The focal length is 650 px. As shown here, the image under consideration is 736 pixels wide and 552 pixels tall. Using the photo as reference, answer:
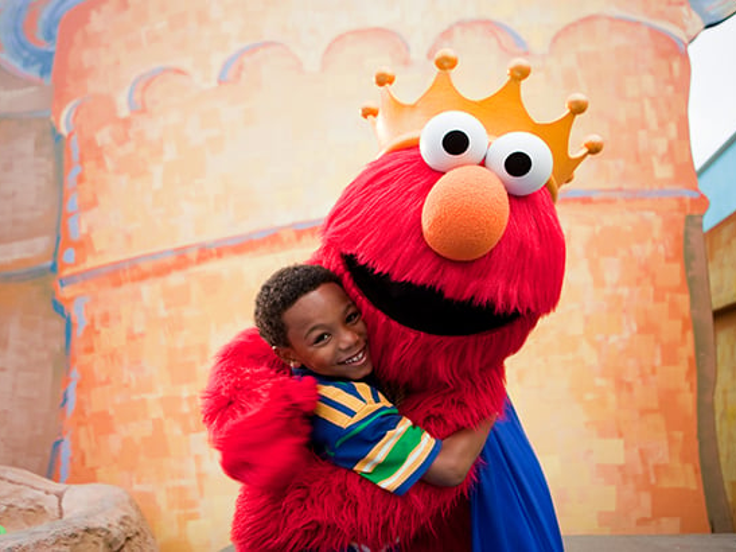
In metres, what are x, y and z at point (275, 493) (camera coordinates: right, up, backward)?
(-0.12, -0.28, -0.84)

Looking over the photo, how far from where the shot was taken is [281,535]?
0.81 metres

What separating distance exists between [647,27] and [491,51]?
1.75 ft

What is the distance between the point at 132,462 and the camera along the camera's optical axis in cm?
237

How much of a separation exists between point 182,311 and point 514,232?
1.82m

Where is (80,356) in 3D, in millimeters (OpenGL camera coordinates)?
(-1108, -308, -2517)

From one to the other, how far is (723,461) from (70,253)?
256 cm

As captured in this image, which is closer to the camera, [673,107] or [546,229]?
[546,229]

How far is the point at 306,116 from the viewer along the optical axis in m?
2.38

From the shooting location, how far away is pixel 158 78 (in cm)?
255

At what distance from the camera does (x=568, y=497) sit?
2.04m

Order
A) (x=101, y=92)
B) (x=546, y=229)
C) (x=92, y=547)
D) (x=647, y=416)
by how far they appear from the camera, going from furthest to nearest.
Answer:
(x=101, y=92) → (x=647, y=416) → (x=92, y=547) → (x=546, y=229)

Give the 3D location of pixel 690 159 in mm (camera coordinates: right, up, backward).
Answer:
(1085, 391, -2192)

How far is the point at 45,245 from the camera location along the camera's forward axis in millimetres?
2654

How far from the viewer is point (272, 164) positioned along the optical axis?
94.0 inches

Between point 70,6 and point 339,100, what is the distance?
4.28 ft

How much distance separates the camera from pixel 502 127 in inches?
35.9

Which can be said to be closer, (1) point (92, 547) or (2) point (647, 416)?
(1) point (92, 547)

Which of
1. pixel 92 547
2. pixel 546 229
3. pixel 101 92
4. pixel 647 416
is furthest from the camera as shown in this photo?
pixel 101 92

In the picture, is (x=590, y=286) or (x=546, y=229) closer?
(x=546, y=229)

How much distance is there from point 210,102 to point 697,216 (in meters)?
1.78

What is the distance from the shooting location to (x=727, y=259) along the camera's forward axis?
7.53 ft

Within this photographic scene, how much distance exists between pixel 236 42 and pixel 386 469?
82.3 inches
